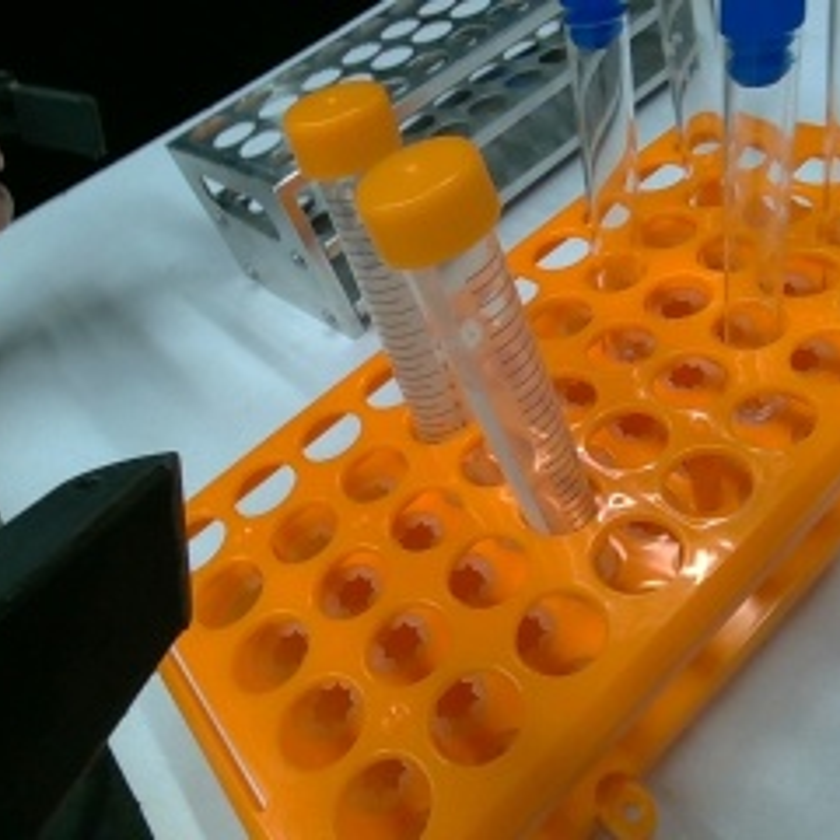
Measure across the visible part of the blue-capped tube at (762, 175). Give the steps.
Physical span: about 1.3 cm
Endpoints: (726, 175), (789, 175)
Apparent span = 789 - 726 = 63 px
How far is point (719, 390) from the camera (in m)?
0.182
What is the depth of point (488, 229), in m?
0.115
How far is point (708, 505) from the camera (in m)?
0.166
